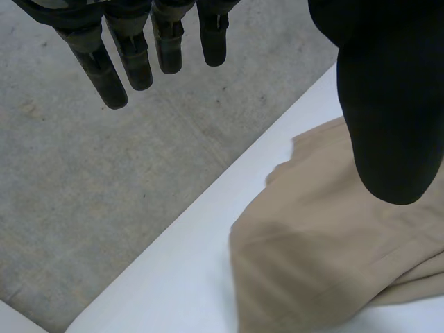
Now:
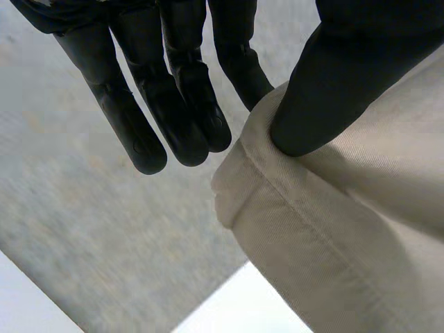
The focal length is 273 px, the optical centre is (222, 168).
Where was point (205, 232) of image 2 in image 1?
[132, 187]
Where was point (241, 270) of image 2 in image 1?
[174, 223]
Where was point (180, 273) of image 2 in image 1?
[107, 231]
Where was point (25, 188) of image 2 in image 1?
out of view
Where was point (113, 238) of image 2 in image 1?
[26, 198]
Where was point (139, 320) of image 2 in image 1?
[66, 282]
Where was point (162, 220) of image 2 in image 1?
[82, 176]
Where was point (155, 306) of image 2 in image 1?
[83, 267]
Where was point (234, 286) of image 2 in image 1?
[165, 239]
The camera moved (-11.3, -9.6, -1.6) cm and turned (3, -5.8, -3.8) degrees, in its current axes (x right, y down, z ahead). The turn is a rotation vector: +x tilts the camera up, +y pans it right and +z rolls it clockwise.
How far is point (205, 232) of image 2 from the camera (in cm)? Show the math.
In image 1: (132, 187)
Lens distortion: small
Without the rotation = (132, 187) rotated by (-3, 5.8, 3.8) degrees = (160, 196)
Disparity in x = 160 − 205 = -45 px
Pixels from centre = 160 − 222 = -62 px
Depth = (focal length × move right − pixels from centre × move ahead) / disparity = (273 × (-11.3) − (-62) × (-1.6)) / (-45) = (-3084.9 − 99.2) / (-45) = -3184.1 / (-45) = 70.8 cm
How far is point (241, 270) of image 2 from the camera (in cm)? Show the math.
In image 1: (174, 223)
Lens distortion: small
Without the rotation = (174, 223) rotated by (-3, 5.8, 3.8) degrees = (198, 235)
Disparity in x = 198 − 241 = -43 px
Pixels from centre = 198 − 222 = -24 px
Depth = (focal length × move right − pixels from centre × move ahead) / disparity = (273 × (-11.3) − (-24) × (-1.6)) / (-43) = (-3084.9 − 38.4) / (-43) = -3123.3 / (-43) = 72.6 cm
